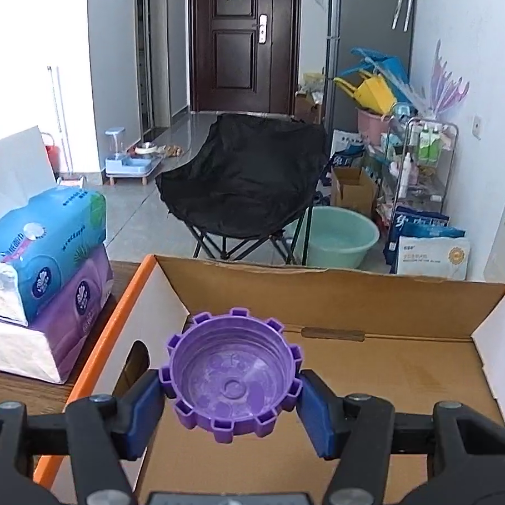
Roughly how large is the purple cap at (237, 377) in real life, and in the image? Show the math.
Real size ≈ 4.9 cm
Edge pixels: (169, 353), (297, 398)
Apparent size = √((297 - 169)² + (398 - 353)²) = 136 px
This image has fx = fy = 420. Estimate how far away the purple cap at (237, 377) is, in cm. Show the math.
Depth = focal length × real size / apparent size = 420 × 4.9 / 136 = 15.1 cm
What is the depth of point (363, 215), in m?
1.858
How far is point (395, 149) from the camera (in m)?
1.859
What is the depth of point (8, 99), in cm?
235.3
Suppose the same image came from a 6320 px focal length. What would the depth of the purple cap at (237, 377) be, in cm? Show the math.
Depth = focal length × real size / apparent size = 6320 × 4.9 / 136 = 227.7 cm
